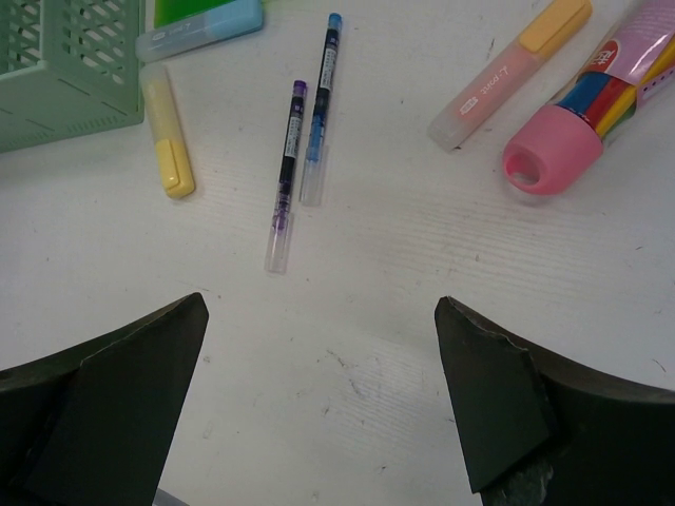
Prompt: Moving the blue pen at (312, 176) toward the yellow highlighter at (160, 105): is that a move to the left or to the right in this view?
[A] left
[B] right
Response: A

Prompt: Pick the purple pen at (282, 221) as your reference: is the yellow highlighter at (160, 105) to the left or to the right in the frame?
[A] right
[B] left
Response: B

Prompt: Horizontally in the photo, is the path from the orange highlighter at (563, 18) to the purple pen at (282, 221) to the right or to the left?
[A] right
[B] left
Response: B

